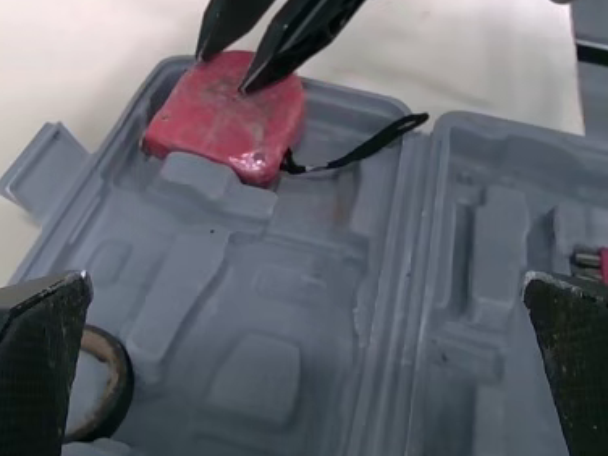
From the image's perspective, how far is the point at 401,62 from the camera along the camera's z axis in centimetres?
34.6

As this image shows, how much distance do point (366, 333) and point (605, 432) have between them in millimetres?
131

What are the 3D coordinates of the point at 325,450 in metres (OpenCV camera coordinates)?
(0.006, 0.066, 0.188)

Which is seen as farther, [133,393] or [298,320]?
[298,320]

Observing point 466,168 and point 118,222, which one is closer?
point 118,222

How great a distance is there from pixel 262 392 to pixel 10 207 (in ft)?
0.422

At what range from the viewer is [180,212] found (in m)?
0.241

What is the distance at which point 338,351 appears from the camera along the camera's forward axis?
0.212m

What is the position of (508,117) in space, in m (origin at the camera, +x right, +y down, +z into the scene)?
(0.100, -0.055, 0.324)

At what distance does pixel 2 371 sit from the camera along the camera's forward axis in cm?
6.6

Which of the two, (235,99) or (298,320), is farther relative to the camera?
(235,99)

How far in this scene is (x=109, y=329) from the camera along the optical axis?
204mm

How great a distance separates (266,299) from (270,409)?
0.041 meters

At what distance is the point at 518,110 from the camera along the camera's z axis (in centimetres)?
32.8

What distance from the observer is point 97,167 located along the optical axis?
242 millimetres

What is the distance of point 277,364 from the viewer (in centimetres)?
20.6

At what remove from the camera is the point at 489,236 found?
248 millimetres

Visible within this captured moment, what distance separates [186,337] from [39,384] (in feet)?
0.434

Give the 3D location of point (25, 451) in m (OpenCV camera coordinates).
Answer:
(-0.033, 0.026, 0.072)

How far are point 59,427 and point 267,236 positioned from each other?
0.160m

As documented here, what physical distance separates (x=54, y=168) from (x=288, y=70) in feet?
0.334

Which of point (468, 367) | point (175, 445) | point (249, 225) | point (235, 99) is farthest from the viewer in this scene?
point (235, 99)

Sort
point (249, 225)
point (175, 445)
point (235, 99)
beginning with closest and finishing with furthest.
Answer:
point (175, 445) < point (249, 225) < point (235, 99)
